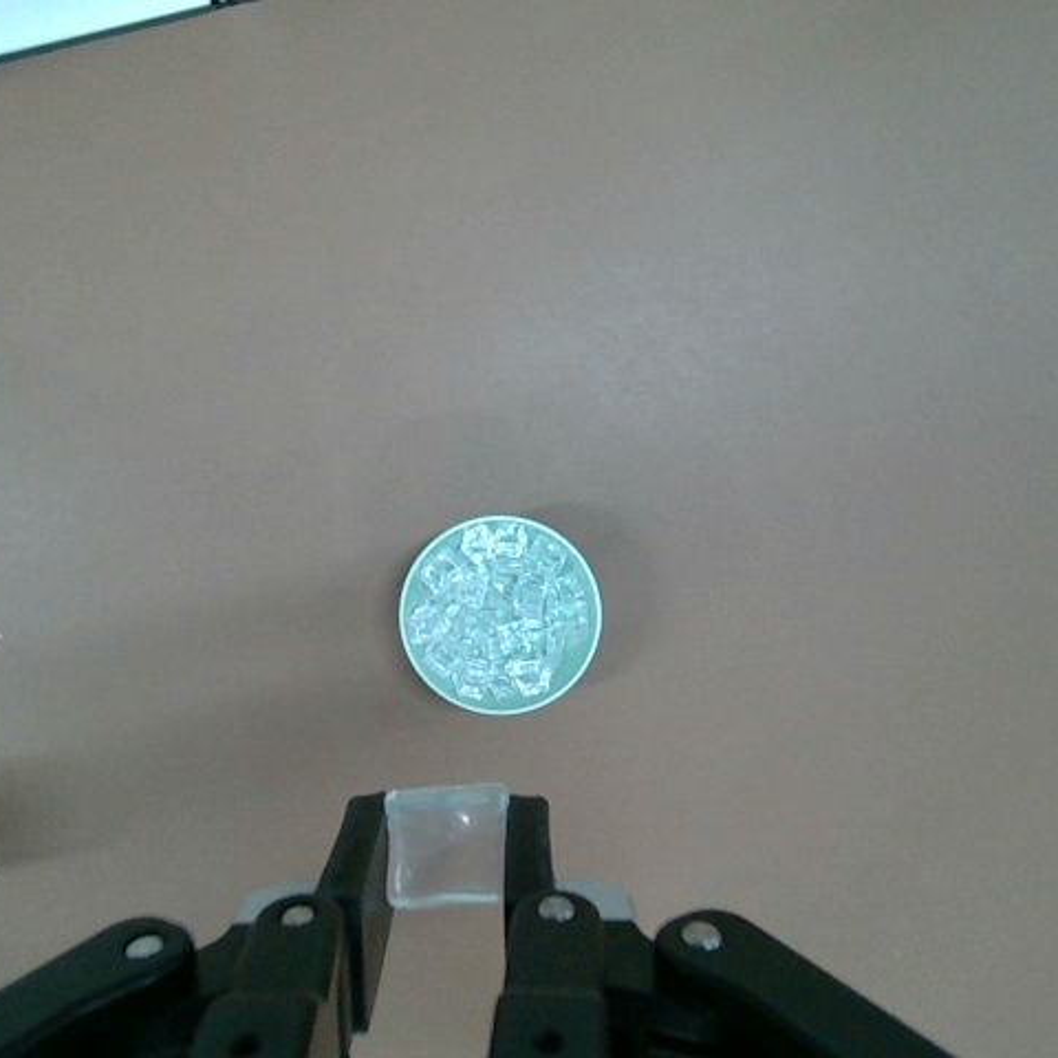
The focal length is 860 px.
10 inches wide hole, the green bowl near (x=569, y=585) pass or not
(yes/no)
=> Yes.
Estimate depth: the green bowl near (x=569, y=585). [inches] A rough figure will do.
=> 23
